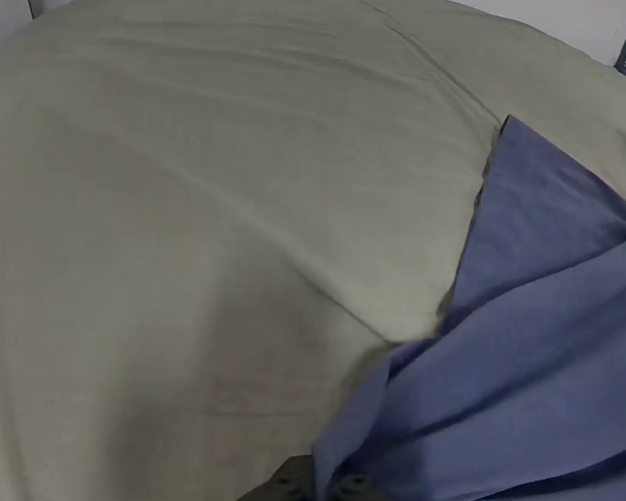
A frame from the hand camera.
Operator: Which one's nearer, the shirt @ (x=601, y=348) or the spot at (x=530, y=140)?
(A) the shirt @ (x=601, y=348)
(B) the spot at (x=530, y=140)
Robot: A
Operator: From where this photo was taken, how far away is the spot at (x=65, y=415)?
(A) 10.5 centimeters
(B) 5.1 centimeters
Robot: A
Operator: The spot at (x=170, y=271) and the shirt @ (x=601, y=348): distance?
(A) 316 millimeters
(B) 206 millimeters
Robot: B
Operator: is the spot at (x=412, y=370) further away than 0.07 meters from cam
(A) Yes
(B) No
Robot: A
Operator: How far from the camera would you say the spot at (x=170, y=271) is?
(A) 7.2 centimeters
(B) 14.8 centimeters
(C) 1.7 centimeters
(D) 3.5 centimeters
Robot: B
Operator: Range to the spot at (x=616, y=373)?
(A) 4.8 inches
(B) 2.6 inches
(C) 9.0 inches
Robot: A
